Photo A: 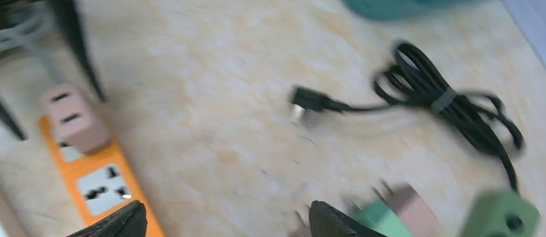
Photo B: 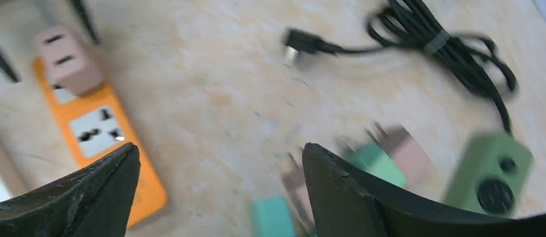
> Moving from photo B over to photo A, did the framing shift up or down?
up
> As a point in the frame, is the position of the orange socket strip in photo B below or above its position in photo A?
above
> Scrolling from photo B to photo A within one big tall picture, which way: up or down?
up
